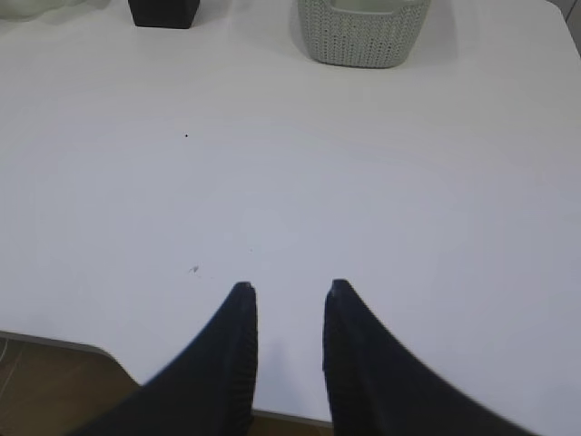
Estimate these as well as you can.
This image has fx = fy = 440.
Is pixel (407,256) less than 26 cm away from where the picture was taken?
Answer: Nope.
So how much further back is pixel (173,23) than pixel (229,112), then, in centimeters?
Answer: 9.3 cm.
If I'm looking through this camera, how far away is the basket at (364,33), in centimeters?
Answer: 48.8 cm.
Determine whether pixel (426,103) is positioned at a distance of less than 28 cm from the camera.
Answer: Nope.
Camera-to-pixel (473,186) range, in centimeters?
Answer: 42.4 cm.
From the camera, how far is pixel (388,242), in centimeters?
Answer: 38.5 cm.
